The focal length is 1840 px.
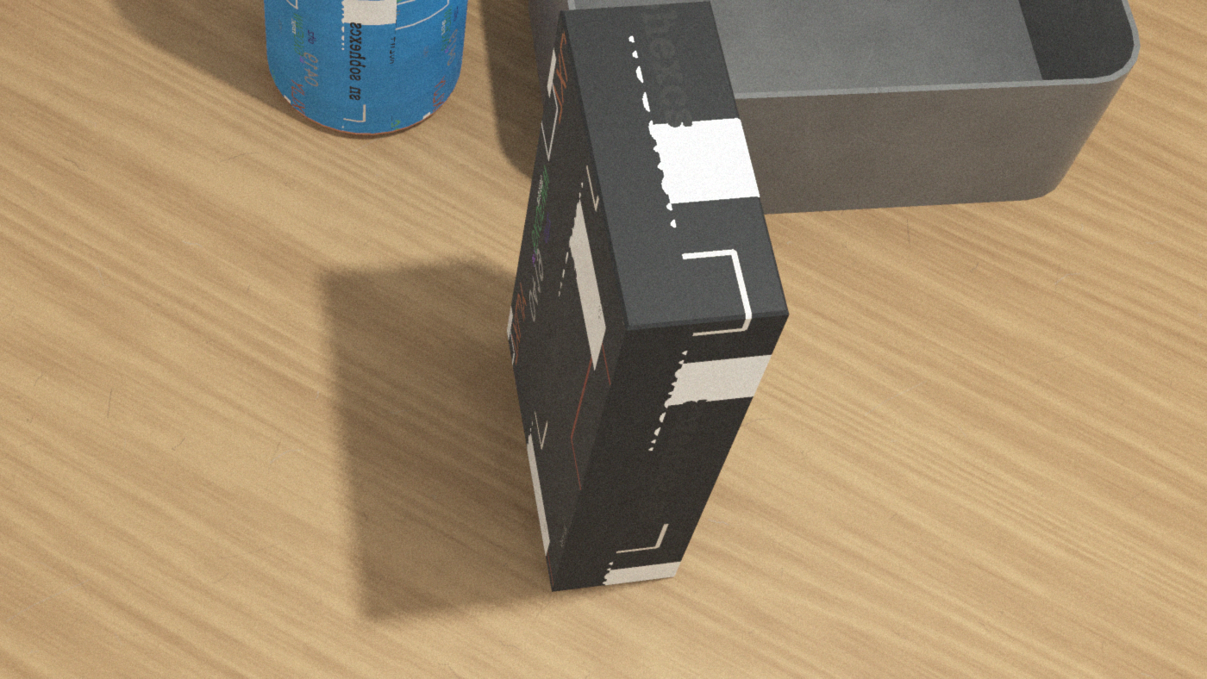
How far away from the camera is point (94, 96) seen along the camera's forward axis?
614mm

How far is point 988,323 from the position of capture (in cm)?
61.6

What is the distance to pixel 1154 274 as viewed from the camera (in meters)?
0.634

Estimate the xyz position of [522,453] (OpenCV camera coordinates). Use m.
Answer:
(-0.025, 0.035, 0.572)

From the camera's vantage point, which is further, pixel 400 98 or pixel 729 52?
pixel 729 52

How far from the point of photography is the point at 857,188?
619mm

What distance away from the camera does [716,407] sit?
17.83 inches

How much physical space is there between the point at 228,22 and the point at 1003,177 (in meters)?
0.271

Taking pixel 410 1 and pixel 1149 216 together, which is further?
pixel 1149 216

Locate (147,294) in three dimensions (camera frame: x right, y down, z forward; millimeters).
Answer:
(-144, -14, 582)

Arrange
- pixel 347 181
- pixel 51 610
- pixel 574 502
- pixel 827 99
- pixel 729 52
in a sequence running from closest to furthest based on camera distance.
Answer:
pixel 574 502 → pixel 51 610 → pixel 827 99 → pixel 347 181 → pixel 729 52

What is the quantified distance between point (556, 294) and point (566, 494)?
5.7 centimetres

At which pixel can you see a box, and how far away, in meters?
(637, 290), 0.412 meters

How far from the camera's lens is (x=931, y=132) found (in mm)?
594

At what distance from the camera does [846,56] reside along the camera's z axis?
65.9 cm

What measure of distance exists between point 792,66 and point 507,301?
141 millimetres

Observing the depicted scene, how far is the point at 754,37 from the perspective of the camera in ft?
2.157

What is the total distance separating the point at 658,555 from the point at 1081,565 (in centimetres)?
14.0
